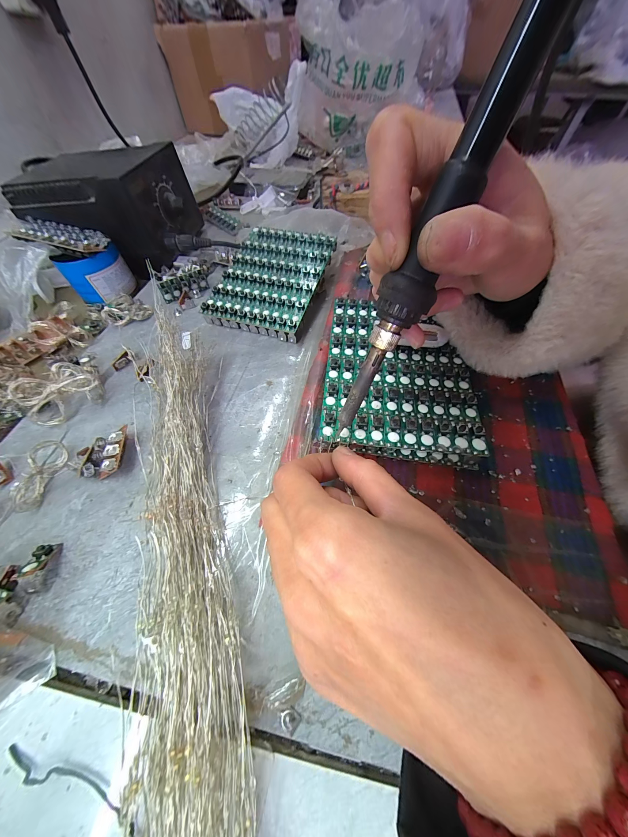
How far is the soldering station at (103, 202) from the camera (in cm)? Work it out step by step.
Endpoints: (10, 209), (199, 209)
Real size ≈ 20.8 cm
Size in the image = 199 - 10 = 189 px
Focal length ≈ 270 px
Depth = focal length * real size / size in the image = 270 * 20.8 / 189 = 29.7 cm
